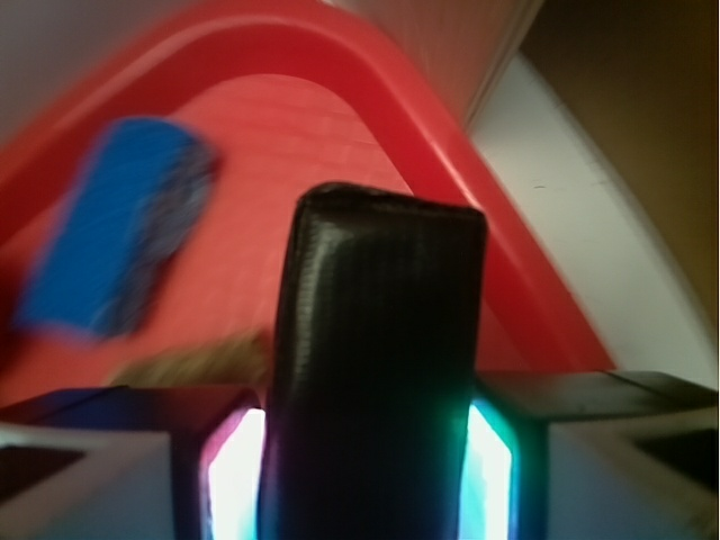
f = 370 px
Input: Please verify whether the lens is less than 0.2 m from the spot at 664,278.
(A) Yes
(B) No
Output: (A) Yes
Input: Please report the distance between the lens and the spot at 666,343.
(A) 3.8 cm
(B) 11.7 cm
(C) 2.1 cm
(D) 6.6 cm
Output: (B) 11.7 cm
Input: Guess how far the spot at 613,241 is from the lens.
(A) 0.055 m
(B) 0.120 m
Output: (B) 0.120 m
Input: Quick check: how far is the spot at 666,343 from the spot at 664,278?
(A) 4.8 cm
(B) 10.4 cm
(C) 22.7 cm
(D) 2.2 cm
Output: (D) 2.2 cm
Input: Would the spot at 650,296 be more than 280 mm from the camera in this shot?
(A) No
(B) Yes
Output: (A) No
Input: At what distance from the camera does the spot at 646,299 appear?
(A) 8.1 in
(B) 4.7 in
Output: (B) 4.7 in
